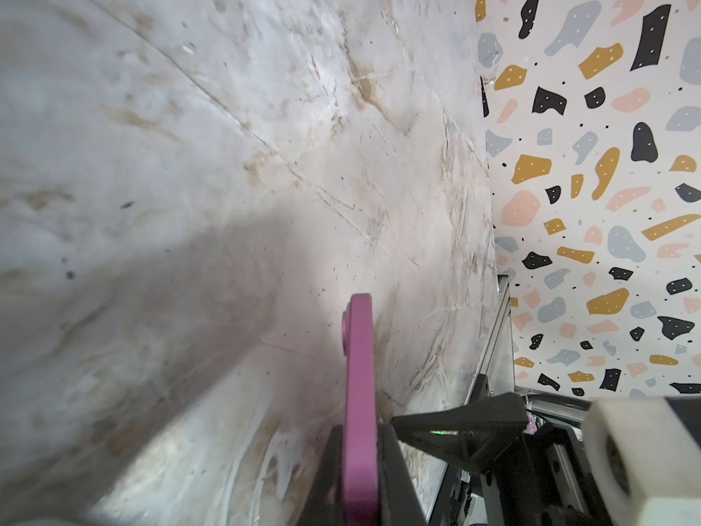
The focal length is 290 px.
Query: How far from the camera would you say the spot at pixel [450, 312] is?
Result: 30.0 centimeters
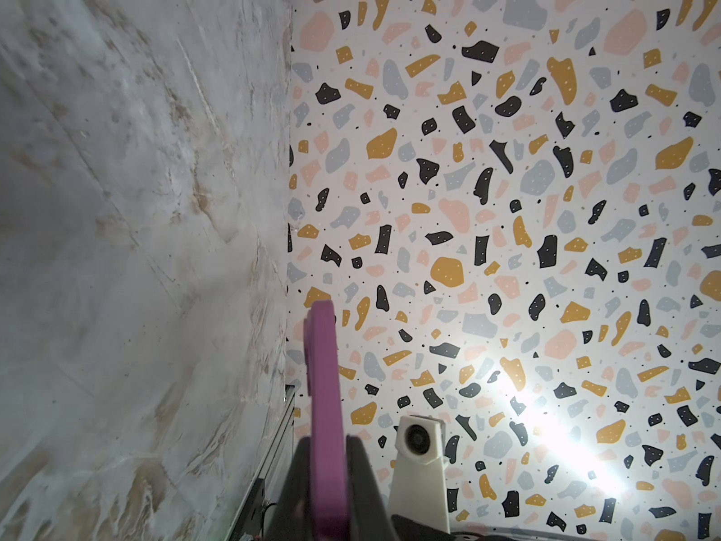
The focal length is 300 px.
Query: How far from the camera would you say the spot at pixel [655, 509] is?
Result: 66.6 centimeters
